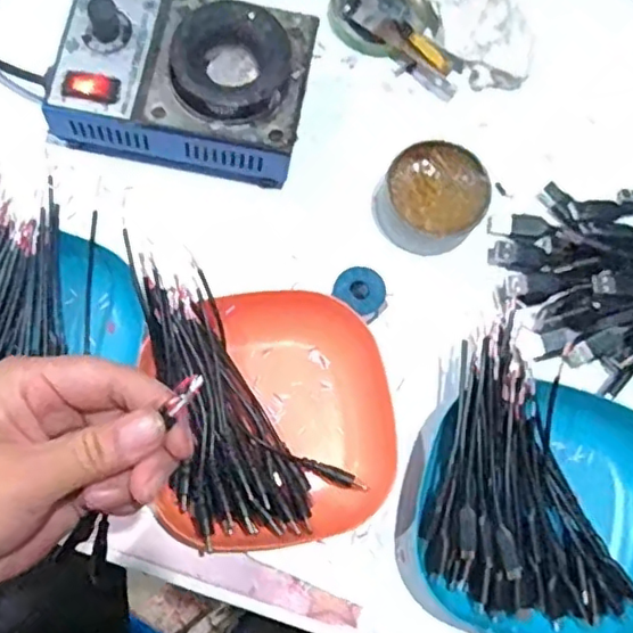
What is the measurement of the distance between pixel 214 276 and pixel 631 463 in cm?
26.6

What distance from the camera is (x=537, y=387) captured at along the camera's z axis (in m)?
0.400

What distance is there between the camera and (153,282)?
14.78 inches

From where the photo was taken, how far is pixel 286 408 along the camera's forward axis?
1.335 ft

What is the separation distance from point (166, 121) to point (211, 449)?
192 mm

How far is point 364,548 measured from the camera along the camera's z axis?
390 mm

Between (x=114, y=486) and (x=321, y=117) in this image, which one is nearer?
(x=114, y=486)

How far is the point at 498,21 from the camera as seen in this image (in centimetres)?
48.3

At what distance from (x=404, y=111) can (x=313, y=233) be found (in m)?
0.106

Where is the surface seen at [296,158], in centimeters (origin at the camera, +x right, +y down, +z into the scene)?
(-1.5, -10.0, 46.3)

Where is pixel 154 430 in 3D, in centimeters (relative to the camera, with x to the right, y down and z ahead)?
(-6.2, 4.4, 25.6)

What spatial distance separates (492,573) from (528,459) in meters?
0.066

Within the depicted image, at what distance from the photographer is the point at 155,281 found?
14.79 inches

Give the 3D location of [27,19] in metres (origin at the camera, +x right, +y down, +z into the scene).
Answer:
(-0.201, -0.204, 0.486)

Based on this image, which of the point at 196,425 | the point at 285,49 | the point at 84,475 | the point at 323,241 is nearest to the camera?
the point at 84,475

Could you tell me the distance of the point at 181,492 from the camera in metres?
0.366

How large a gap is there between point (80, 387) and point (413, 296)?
0.787 feet

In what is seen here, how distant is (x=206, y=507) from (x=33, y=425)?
129 mm

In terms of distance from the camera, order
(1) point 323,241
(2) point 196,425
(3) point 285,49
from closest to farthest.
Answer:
1. (2) point 196,425
2. (3) point 285,49
3. (1) point 323,241

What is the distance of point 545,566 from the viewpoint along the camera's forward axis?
15.14 inches

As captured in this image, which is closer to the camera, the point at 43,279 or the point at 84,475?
the point at 84,475

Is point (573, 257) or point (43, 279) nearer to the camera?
point (43, 279)

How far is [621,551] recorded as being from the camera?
1.286 feet
